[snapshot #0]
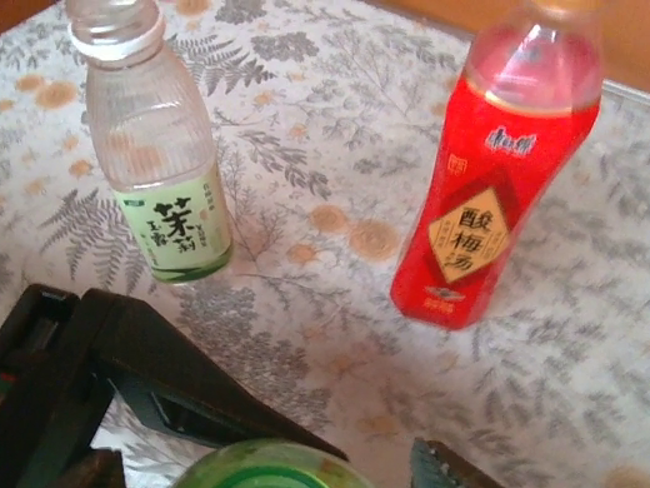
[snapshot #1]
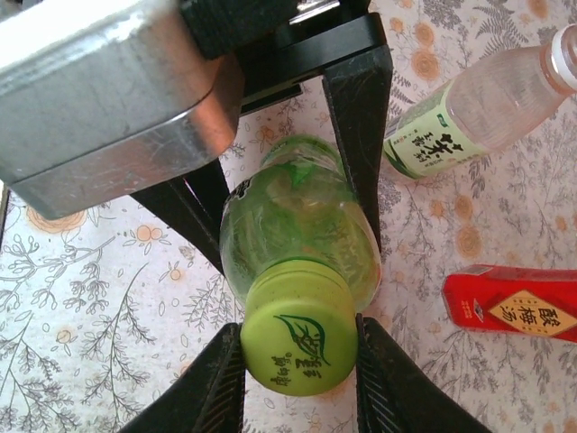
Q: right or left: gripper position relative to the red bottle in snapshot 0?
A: Left.
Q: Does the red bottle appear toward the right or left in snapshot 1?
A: Right.
